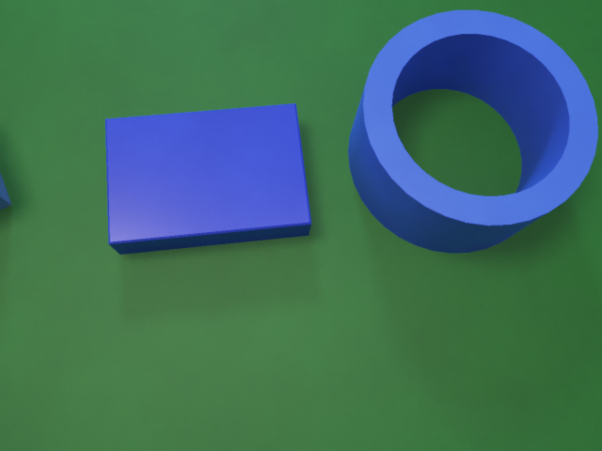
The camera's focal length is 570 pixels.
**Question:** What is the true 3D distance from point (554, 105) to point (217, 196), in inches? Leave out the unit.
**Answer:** 6.1

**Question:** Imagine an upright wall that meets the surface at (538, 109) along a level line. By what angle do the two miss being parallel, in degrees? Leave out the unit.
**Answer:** 0

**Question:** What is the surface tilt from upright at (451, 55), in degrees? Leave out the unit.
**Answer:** 0

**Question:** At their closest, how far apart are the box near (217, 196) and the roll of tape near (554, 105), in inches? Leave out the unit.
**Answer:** 1.0

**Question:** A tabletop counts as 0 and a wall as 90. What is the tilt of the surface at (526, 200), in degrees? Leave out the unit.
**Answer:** 0

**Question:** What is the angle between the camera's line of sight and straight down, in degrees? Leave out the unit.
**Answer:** 16

